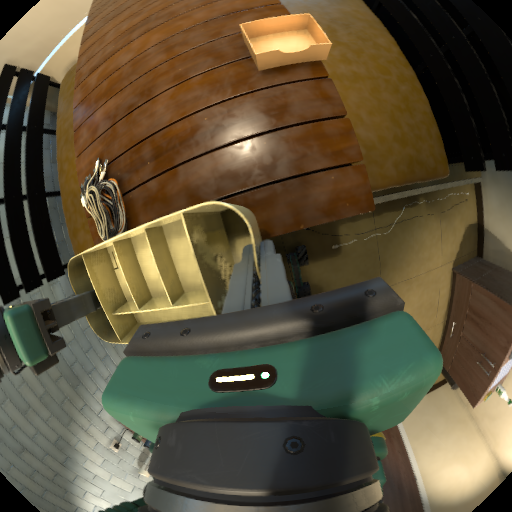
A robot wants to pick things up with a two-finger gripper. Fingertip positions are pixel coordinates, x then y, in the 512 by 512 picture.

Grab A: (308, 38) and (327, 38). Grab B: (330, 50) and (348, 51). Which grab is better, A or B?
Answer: A

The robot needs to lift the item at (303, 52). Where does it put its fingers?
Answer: [[306, 41], [326, 32]]

